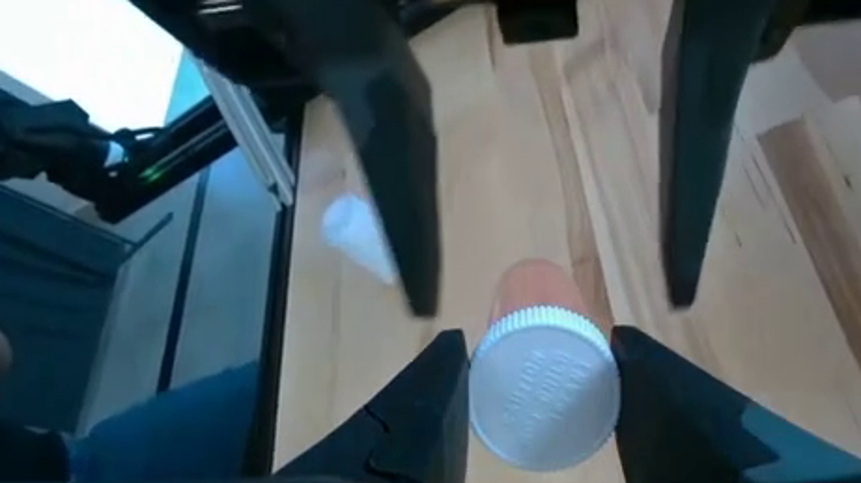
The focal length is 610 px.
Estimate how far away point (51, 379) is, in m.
2.061
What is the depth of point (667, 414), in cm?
7.5
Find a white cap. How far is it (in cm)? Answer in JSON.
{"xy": [544, 386], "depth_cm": 9.6}
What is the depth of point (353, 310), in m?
0.382
